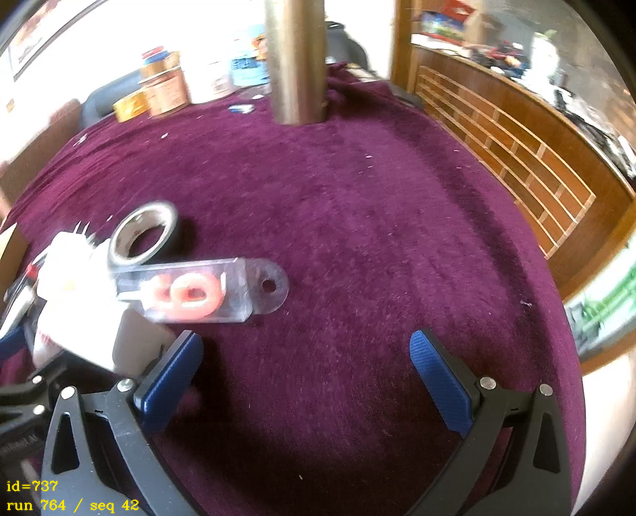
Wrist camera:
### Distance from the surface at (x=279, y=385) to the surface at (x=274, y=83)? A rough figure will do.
11 inches.

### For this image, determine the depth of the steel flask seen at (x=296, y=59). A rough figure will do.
7 inches.

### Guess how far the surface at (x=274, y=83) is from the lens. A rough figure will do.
8 inches.

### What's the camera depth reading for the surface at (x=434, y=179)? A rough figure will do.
7 inches.

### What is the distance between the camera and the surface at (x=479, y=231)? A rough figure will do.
6 inches.

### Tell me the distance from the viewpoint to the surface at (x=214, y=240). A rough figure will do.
6 inches.

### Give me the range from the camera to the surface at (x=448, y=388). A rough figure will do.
3 inches.

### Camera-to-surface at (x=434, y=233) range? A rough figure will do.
6 inches.

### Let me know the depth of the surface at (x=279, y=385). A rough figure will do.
4 inches.

